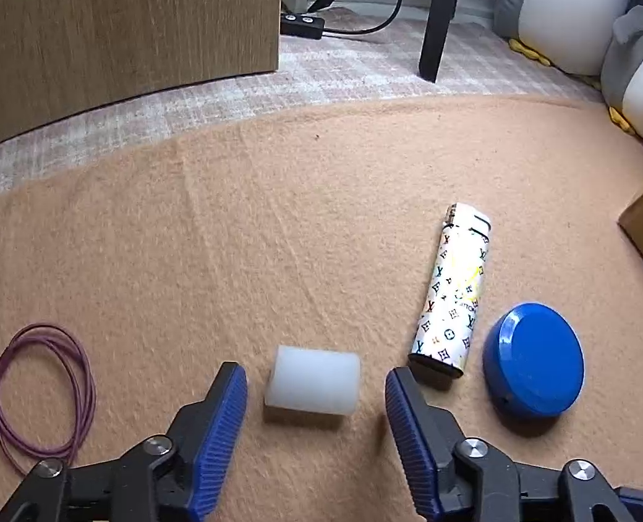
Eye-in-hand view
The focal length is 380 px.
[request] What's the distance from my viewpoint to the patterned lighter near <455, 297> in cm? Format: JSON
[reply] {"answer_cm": 15.4}
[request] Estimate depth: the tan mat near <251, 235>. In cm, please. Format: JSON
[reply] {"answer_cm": 16.9}
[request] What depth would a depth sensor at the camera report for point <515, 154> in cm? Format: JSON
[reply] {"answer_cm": 24.0}
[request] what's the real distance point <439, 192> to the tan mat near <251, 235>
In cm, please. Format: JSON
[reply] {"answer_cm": 10.6}
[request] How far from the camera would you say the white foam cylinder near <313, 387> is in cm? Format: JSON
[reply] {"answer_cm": 12.5}
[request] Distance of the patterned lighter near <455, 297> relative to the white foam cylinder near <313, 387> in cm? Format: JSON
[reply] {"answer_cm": 7.2}
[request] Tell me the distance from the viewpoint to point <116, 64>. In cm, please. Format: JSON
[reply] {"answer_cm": 19.2}
